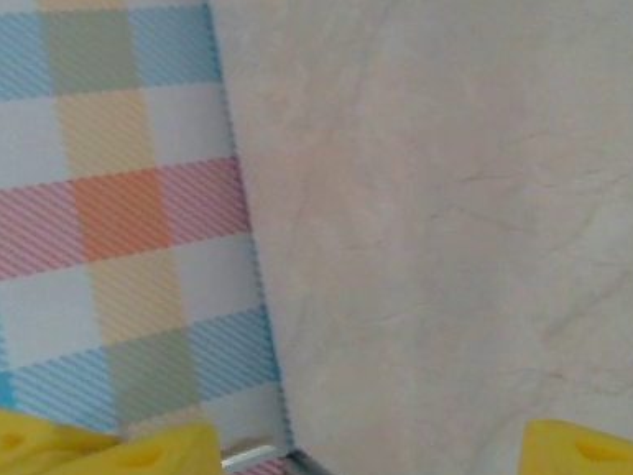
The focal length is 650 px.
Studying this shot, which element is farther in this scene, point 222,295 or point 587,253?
point 222,295

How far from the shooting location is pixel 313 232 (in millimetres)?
529

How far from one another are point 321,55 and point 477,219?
0.190 meters

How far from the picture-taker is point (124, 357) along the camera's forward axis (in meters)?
0.695

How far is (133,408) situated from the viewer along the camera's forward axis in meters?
0.698

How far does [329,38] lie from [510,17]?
0.183m

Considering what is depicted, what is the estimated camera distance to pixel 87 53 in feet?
2.257

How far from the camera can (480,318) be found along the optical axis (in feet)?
1.114

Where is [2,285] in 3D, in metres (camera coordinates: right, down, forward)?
(-0.307, 0.046, 0.654)

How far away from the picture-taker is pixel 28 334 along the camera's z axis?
2.171 feet

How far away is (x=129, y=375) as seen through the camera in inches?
27.41

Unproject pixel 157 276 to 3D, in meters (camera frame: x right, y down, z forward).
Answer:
(-0.170, 0.042, 0.709)

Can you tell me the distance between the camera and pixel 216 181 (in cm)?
73.7

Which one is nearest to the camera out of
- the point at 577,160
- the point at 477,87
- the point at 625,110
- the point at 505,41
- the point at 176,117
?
the point at 625,110

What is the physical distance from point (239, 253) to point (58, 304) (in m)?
0.194

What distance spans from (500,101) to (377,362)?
0.776 feet

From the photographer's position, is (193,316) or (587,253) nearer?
(587,253)

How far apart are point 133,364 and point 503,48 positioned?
1.788 feet

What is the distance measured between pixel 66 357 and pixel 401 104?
18.60 inches

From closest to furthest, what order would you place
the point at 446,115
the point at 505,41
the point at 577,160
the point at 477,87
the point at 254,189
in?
the point at 577,160, the point at 505,41, the point at 477,87, the point at 446,115, the point at 254,189

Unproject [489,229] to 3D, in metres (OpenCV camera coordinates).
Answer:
(0.086, -0.004, 0.318)

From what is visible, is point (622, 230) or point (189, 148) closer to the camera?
point (622, 230)

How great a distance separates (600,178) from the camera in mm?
247
